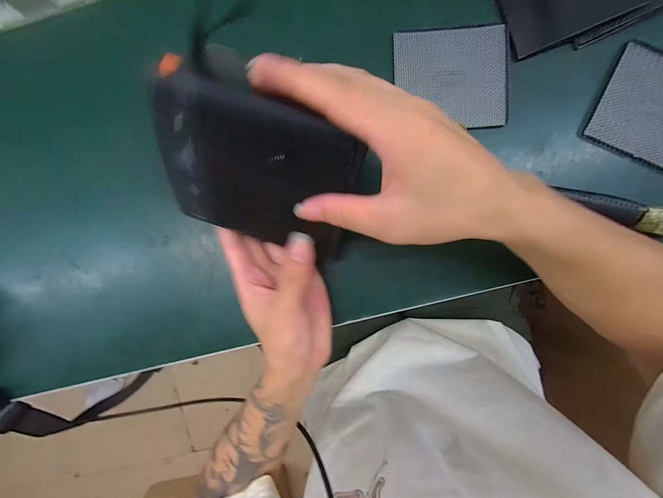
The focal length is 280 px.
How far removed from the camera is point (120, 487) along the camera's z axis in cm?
163.6

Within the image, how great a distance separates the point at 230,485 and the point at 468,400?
11.00 inches

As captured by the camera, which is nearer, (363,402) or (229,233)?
(229,233)

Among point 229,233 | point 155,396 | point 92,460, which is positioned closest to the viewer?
point 229,233

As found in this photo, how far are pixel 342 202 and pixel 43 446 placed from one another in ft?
7.302

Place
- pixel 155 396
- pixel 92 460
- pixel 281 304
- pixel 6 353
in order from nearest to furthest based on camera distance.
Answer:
1. pixel 281 304
2. pixel 6 353
3. pixel 155 396
4. pixel 92 460

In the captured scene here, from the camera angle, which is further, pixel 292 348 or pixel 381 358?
pixel 381 358

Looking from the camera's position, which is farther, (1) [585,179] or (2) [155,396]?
(2) [155,396]

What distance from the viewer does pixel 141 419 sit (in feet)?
5.551

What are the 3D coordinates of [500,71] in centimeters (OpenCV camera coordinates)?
(16.5, -17.3, 27.4)

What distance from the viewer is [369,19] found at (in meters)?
0.293

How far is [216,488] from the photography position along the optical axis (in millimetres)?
302

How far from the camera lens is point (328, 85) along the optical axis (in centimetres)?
13.6

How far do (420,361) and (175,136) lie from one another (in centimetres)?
39.1

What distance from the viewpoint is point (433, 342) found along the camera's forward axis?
1.342 ft

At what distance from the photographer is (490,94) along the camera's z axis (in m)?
0.278

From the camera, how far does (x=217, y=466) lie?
30.5 centimetres

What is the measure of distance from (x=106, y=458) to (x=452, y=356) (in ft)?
6.969

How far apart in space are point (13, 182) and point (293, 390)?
0.416 meters

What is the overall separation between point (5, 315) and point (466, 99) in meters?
0.584

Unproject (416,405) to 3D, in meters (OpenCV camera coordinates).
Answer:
(0.105, 0.194, 0.348)

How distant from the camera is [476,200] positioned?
0.508ft

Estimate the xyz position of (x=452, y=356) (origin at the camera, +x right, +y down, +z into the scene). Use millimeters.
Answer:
(165, 147, 383)
